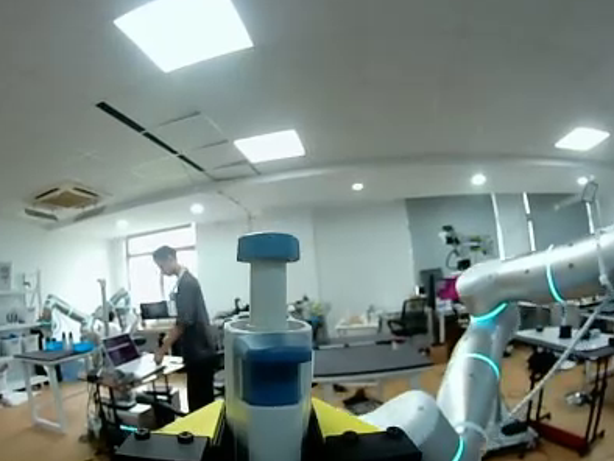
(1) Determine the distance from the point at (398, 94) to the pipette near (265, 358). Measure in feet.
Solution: 9.1 ft
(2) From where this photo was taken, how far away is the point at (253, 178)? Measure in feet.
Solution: 13.0 ft
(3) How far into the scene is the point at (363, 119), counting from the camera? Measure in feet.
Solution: 9.5 ft
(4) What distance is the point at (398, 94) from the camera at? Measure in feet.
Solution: 8.1 ft
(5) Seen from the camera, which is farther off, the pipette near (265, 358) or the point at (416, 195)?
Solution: the point at (416, 195)
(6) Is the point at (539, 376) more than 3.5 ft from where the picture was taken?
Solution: yes
